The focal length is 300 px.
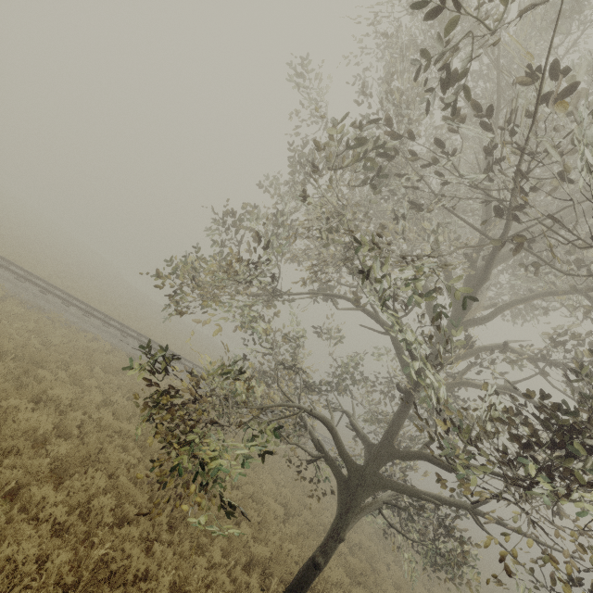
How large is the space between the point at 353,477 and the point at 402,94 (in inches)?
357

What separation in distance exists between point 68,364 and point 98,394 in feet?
8.32

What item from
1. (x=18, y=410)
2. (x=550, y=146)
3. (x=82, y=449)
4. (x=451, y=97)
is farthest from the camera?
(x=18, y=410)

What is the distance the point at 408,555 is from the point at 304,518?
13.7 feet

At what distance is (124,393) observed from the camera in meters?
11.8

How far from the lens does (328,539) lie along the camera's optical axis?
7176 mm

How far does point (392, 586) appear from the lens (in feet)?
34.8

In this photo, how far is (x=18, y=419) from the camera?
22.2ft

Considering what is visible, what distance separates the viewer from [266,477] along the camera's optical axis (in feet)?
42.2

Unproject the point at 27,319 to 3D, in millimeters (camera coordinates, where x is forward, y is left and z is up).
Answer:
(11688, 10610, -895)

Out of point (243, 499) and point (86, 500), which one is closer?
point (86, 500)

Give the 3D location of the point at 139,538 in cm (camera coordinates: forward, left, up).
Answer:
(642, 340, -524)

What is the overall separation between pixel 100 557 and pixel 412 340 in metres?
6.60

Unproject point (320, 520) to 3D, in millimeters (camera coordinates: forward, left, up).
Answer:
(12195, -972, -9204)

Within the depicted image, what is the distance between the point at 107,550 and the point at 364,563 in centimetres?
907

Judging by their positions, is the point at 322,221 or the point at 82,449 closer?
the point at 322,221

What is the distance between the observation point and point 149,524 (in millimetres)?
6602

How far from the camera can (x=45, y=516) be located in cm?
536

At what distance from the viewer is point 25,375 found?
8805 mm

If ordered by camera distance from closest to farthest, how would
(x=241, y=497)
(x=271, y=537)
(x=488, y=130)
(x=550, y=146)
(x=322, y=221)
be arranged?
(x=550, y=146)
(x=488, y=130)
(x=322, y=221)
(x=271, y=537)
(x=241, y=497)
